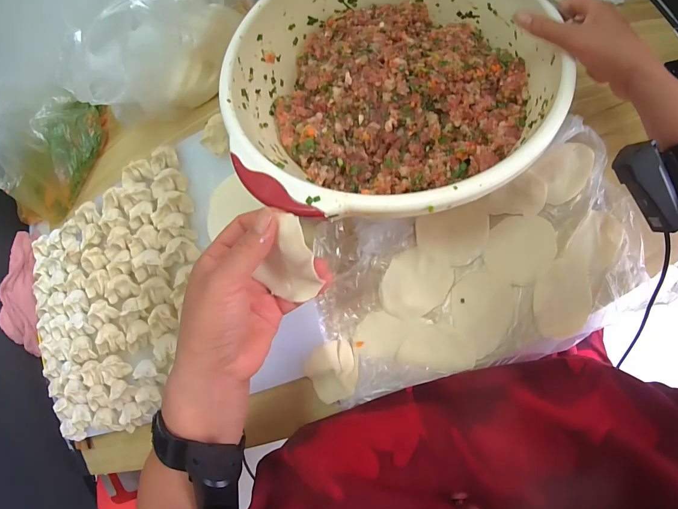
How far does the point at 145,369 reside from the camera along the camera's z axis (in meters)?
0.365

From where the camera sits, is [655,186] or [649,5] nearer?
[655,186]

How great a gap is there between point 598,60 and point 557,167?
0.135m

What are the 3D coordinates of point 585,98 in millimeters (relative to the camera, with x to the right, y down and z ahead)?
(269, -179, 323)

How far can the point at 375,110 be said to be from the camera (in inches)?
13.79

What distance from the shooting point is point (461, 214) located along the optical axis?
33.9 centimetres

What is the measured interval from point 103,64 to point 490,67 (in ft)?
1.399

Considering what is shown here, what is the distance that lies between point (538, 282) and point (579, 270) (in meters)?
0.043

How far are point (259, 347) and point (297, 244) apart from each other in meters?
0.080

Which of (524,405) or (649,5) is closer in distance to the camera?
(524,405)

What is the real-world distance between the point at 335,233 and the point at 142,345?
0.260 m

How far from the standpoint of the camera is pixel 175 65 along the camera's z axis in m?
0.373

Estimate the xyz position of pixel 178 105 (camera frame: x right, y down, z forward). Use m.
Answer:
(-0.219, -0.191, 0.429)

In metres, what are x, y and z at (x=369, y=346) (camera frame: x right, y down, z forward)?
(0.028, 0.087, 0.344)

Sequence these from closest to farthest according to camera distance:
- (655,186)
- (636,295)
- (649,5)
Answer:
(655,186) → (636,295) → (649,5)

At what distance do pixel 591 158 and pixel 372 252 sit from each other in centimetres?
24.5

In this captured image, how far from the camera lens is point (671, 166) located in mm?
183

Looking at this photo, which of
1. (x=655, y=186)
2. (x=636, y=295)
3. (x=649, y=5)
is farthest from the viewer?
(x=649, y=5)

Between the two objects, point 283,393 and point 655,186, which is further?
point 283,393

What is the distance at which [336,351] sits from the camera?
339 millimetres

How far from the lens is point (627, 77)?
0.185m

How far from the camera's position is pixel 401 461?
207 mm

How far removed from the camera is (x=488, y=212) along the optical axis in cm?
33.2
